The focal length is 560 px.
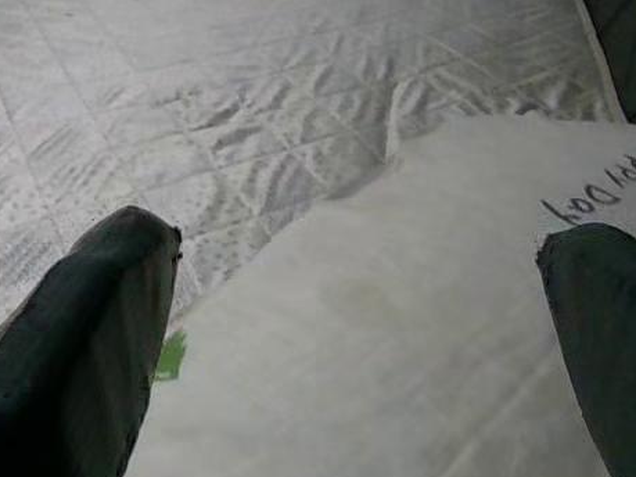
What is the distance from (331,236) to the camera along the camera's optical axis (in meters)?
0.377

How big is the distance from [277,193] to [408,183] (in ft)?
0.841

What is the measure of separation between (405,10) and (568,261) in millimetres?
1005

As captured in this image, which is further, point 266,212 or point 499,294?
point 266,212

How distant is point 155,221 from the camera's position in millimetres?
93

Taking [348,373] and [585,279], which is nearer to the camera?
[585,279]

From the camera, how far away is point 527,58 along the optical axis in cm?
87.9

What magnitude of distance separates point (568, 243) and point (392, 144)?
635 mm

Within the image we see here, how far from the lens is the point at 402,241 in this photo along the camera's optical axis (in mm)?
353

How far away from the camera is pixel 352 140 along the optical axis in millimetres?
722

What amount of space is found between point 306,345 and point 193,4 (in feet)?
2.898

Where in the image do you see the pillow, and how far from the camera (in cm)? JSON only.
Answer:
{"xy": [427, 358], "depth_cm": 29.2}

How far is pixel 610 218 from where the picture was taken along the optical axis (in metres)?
0.364

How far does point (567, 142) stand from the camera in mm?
445

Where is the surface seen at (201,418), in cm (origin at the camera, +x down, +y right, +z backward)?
(9.0, -5.9, -28.9)

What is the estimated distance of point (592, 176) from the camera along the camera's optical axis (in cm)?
39.9

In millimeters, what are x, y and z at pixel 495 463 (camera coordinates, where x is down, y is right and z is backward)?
(101, 80, -260)

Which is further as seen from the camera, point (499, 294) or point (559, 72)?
point (559, 72)
